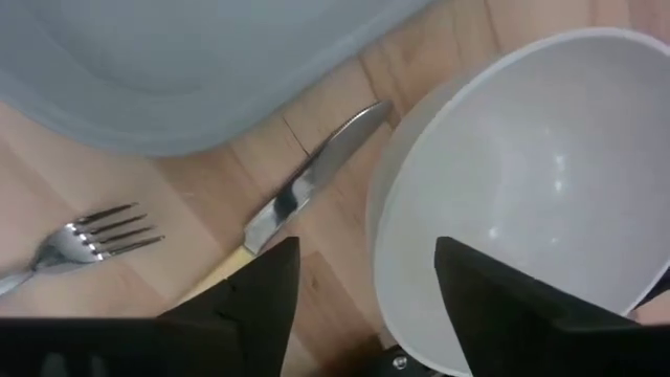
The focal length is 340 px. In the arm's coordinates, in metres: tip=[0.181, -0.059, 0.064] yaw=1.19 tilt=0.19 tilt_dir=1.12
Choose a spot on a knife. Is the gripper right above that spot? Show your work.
Knife: pixel (304, 189)
Going straight down, the gripper lands at: (364, 238)
Error right in the picture ≈ -0.014 m
Error up in the picture ≈ -0.008 m (as if seen from straight overhead; perspective puts the point's pixel above the landing spot)
Picture right, in the arm's axes = (cos(yaw), sin(yaw)) = (cos(1.19), sin(1.19)) = (0.372, 0.928)
Picture up, in the arm's axes = (-sin(yaw), cos(yaw)) = (-0.928, 0.372)
Move = error right × picture right + error up × picture up = -0.014 × (0.372, 0.928) + (-0.008) × (-0.928, 0.372) = (0.002, -0.016) m
New position = tip + move = (0.181, -0.059) + (0.002, -0.016) = (0.183, -0.075) m
Distance to move = √(0.002² + (-0.016)²) = 0.016 m
Lined up (within 0.02 m)? 0.016 < 0.02, so yes
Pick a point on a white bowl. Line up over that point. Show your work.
White bowl: pixel (523, 189)
Going straight down, the gripper lands at: (364, 238)
Error right in the picture ≈ 0.111 m
Error up in the picture ≈ -0.013 m (as if seen from straight overhead; perspective puts the point's pixel above the landing spot)
Picture right, in the arm's axes = (cos(yaw), sin(yaw)) = (cos(1.19), sin(1.19)) = (0.372, 0.928)
Picture up, in the arm's axes = (-sin(yaw), cos(yaw)) = (-0.928, 0.372)
Move = error right × picture right + error up × picture up = 0.111 × (0.372, 0.928) + (-0.013) × (-0.928, 0.372) = (0.053, 0.098) m
New position = tip + move = (0.181, -0.059) + (0.053, 0.098) = (0.234, 0.039) m
Distance to move = √(0.053² + 0.098²) = 0.111 m
Lined up already (within 0.02 m)? 0.111 ≥ 0.02, so no
